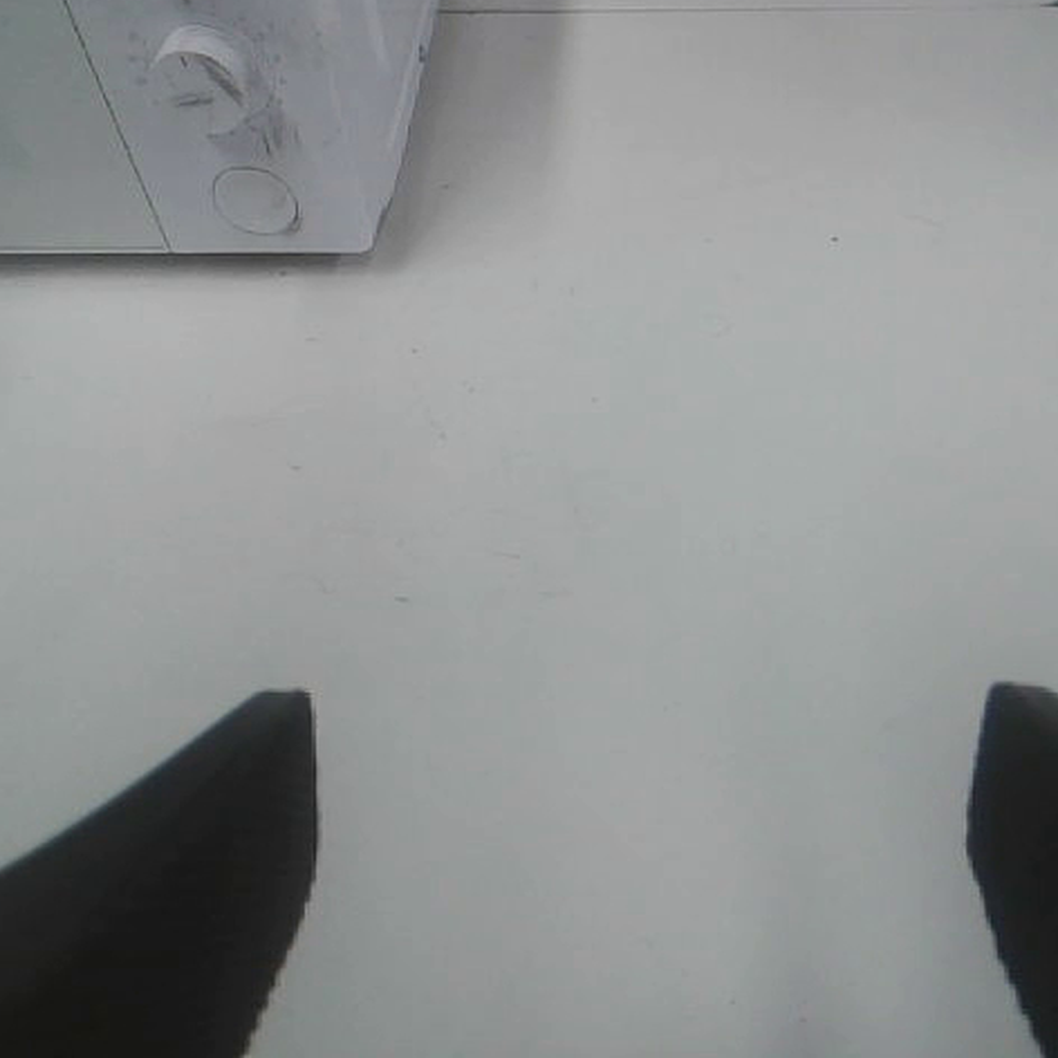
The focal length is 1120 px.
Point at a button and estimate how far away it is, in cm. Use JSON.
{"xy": [261, 193], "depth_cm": 49.1}
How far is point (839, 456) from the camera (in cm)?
46.1
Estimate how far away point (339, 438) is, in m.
0.468
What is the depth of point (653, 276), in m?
0.532
